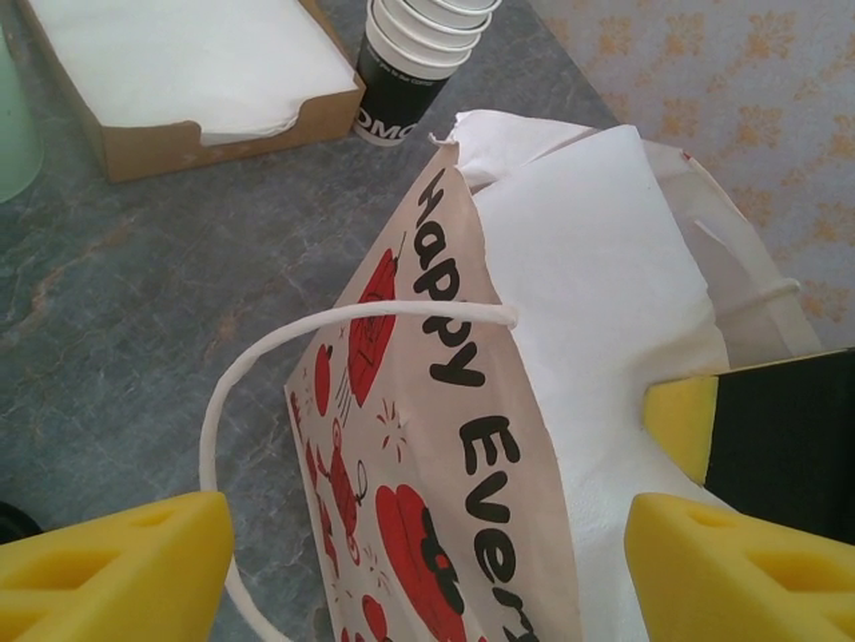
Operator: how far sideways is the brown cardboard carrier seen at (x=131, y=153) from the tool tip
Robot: About 20.6 centimetres left, I think.
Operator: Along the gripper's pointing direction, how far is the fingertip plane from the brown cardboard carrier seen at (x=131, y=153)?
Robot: 30.2 centimetres or so.
